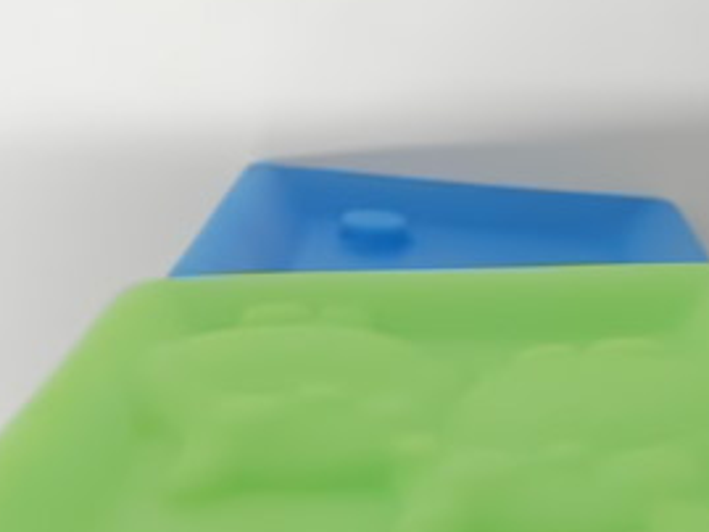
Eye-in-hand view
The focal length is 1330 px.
Checking: how far is the spot at pixel column 172, row 309 from my camera right now? (Unit: mm) Leave out the unit. -> 101
How much distance separates the camera from the spot at pixel column 565, row 243? (Unit: mm) Leave out the unit. -> 148
Compute the depth of the spot at pixel column 457, row 80 in camera coordinates. (Unit: mm) Leave out the unit. -> 163
Work out how far the spot at pixel column 531, row 167 is from the camera's viewpoint. (Unit: mm) Leave out the unit. -> 165
Estimate how far from the lens the spot at pixel column 201, row 64 is. (Unit: mm) Leave out the unit. -> 165
What's the camera depth reading for the spot at pixel column 25, row 143? (Unit: mm) Leave out the unit. -> 170
